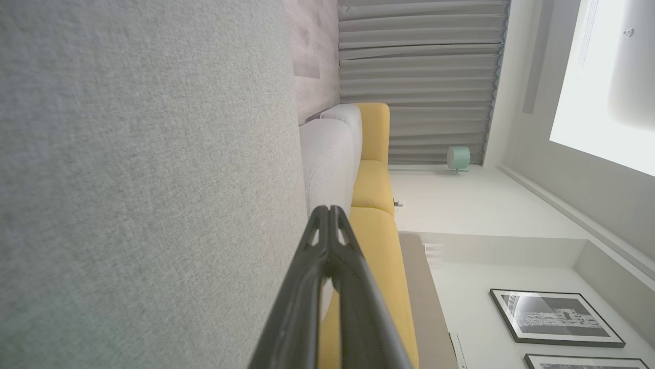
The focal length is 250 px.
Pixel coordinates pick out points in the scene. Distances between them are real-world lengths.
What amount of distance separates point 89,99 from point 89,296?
0.080 metres

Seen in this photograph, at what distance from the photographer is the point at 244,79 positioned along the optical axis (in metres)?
0.211

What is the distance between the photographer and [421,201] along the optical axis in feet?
8.345

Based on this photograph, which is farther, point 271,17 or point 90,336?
point 271,17

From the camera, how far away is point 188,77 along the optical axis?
148 millimetres

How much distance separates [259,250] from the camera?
9.30 inches

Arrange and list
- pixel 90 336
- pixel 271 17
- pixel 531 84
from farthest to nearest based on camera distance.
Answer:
pixel 531 84, pixel 271 17, pixel 90 336

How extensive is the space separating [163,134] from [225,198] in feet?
0.214

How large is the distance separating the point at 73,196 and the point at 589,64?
3.517 meters

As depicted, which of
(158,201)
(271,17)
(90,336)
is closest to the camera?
(90,336)

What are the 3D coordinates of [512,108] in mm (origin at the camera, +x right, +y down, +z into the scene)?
(2406, -1131, 3163)

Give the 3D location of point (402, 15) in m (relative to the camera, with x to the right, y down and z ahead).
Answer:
(0.931, -2.211, 3.005)

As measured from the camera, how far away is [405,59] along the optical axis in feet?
10.477

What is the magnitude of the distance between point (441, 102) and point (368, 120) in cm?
129.8

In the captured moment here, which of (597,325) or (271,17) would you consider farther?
(597,325)

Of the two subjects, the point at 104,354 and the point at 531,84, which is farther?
the point at 531,84

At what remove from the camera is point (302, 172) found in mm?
425

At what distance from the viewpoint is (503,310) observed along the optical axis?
1.566 m

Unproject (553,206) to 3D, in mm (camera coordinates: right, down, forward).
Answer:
(2157, 104, 2302)

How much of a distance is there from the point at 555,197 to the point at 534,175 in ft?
1.447

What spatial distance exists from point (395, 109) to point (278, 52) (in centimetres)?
346.1

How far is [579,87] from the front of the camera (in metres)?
2.288

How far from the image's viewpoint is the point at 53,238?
0.279 feet
